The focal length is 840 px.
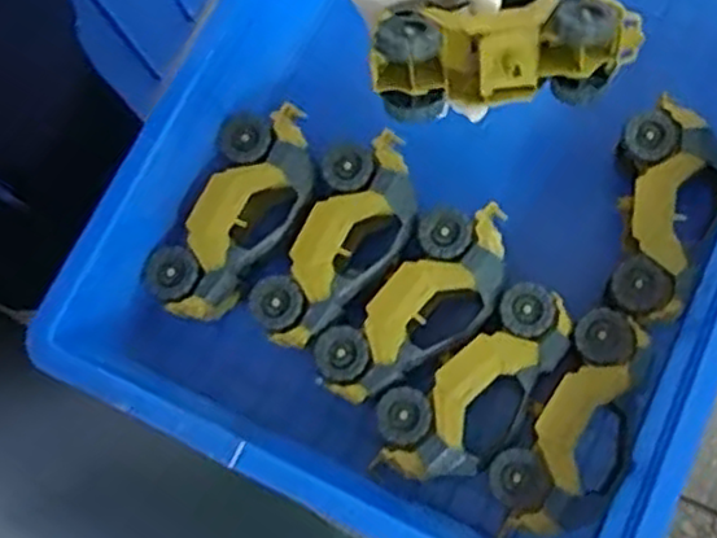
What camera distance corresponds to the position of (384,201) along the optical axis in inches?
24.10

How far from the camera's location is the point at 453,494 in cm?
62.4

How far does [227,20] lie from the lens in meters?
0.636

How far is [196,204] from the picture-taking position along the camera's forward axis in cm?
62.9

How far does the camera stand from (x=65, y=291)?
0.596 m

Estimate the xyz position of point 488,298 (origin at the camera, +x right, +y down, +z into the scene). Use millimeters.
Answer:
(93, 20, 587)

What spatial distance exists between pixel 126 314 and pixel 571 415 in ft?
1.044

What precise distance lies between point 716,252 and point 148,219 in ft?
1.338

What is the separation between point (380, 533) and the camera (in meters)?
0.520

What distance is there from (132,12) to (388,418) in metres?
0.765

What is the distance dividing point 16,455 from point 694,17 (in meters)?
0.626

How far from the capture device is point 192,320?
0.644 m

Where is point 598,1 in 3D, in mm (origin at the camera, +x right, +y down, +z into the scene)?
(150, -167, 496)

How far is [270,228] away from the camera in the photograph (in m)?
0.633

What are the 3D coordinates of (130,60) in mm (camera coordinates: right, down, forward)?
(-301, -285, 1170)

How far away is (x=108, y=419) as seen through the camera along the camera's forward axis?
779 mm

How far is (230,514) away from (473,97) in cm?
41.4

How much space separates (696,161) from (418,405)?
0.853 ft
